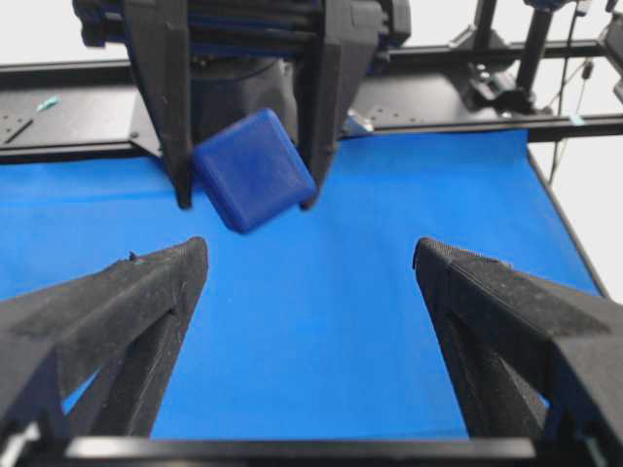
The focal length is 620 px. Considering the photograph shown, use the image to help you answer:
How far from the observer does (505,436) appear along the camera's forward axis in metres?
0.120

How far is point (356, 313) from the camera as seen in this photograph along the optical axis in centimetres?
50.8

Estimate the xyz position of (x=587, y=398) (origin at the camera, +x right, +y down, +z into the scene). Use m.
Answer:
(0.040, 0.024, 0.086)

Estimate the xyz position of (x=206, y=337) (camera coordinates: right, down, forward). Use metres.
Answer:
(-0.074, 0.086, 0.491)

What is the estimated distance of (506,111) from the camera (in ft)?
2.330

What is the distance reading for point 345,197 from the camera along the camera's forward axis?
60.3 centimetres

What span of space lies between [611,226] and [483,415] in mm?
525

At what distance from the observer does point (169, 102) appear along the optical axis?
22.1 cm

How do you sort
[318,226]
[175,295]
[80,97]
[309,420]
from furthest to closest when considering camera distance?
1. [80,97]
2. [318,226]
3. [309,420]
4. [175,295]

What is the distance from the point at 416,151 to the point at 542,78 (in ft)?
0.805

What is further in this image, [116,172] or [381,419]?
[116,172]

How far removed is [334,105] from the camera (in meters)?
0.247

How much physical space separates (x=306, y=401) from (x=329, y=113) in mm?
268

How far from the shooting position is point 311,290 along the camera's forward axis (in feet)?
1.719

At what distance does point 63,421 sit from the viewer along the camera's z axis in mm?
93

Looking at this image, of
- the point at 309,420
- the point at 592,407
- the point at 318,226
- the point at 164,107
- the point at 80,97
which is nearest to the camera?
the point at 592,407

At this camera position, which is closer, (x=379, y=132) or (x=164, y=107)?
(x=164, y=107)

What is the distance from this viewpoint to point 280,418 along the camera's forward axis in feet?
1.454

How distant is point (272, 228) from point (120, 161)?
18.1 centimetres

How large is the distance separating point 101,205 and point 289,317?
22.2 centimetres

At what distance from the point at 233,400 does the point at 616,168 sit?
46.1 centimetres

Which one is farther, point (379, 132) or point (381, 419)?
point (379, 132)

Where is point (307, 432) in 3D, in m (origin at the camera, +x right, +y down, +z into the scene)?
(0.005, 0.143, 0.436)
